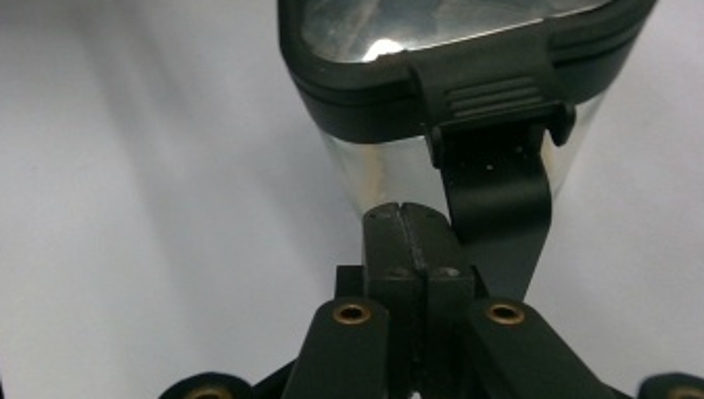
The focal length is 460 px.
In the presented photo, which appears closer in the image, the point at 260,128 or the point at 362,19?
the point at 362,19

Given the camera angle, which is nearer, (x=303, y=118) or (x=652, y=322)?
(x=652, y=322)

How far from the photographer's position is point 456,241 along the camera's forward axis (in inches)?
3.32

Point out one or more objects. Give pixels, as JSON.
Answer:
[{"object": "lid latch", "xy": [494, 166]}]

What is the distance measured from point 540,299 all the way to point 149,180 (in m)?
0.16

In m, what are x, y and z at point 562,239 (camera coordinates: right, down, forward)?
(0.071, 0.013, 0.150)

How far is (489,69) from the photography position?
0.09 metres

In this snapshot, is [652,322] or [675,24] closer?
[652,322]

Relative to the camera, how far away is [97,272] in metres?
0.18

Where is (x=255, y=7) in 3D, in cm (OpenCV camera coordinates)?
(-4.9, -9.8, 23.6)

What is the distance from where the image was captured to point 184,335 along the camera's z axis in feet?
0.54

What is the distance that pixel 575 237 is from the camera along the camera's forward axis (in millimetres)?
150

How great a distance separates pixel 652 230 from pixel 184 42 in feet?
0.73

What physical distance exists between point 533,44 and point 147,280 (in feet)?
0.52

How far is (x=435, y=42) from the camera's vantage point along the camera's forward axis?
9.1 centimetres

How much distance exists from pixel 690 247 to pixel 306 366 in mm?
141

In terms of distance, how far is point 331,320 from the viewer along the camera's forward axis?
0.07 m

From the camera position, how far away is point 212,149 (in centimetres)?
20.0
